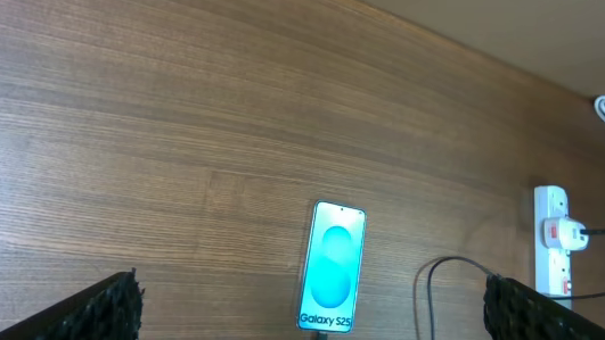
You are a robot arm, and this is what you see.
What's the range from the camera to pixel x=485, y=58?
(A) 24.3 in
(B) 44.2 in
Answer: A
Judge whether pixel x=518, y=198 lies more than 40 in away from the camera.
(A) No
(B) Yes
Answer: A
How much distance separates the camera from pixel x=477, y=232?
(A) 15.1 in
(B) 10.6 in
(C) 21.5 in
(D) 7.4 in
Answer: C
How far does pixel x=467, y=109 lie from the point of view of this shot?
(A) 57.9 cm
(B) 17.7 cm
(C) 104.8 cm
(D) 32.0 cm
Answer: A
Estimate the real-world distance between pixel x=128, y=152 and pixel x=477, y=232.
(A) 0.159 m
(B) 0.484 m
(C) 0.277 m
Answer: B
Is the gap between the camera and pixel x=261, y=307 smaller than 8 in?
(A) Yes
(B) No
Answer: B
